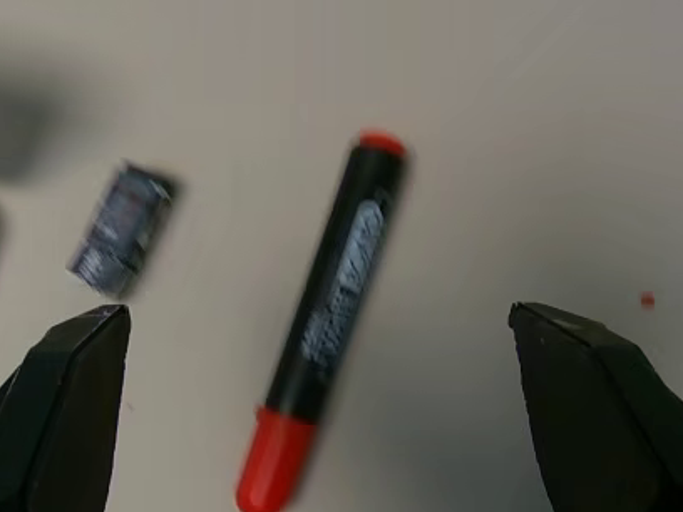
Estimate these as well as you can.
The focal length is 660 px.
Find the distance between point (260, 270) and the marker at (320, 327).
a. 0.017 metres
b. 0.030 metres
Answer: b
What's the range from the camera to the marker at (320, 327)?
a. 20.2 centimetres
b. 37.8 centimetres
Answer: a
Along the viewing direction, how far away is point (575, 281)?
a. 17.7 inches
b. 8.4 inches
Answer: b
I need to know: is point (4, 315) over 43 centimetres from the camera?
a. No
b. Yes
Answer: a
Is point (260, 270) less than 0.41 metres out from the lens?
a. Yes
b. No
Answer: a
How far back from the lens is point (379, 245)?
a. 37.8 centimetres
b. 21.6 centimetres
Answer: b
